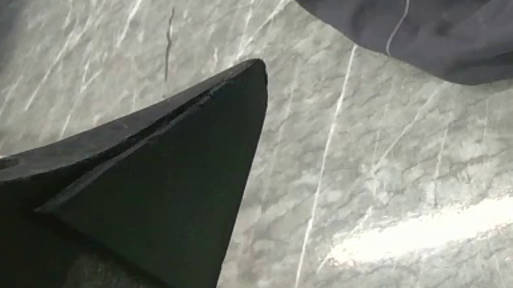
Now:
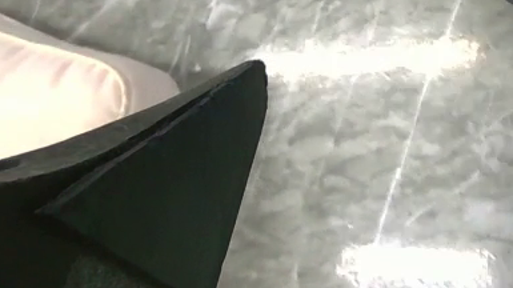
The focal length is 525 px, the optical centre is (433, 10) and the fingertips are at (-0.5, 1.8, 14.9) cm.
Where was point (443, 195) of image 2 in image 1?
[345, 235]
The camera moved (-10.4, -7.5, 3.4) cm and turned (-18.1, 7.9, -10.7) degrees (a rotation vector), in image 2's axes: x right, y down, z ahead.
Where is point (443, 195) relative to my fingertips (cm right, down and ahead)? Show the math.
Match in image 1: (345, 235)
Lens distortion: small
With the camera's turn undone = (345, 235) rotated by (18.1, -7.9, 10.7) degrees = (254, 37)
Disparity in x = 254 - 443 = -189 px
Pixels from centre = 254 - 433 = -179 px
Depth = (focal length × move right - pixels from centre × move ahead) / disparity = (525 × (-10.4) - (-179) × 3.4) / (-189) = (-5460 - (-608.6)) / (-189) = -4851.4 / (-189) = 25.7 cm
Right of the camera = (x - centre x) × depth / focal length = (443 - 433) × 25.7 / 525 = 0.5 cm
Down from the camera = (y - centre y) × depth / focal length = (195 - 10) × 25.7 / 525 = 9.1 cm
From the fingertips = (right, down, depth) - fingertips = (0.5, 9.1, 25.7) - (-0.5, 1.8, 14.9) = (1.0, 7.3, 10.8) cm
Between the fingers? no
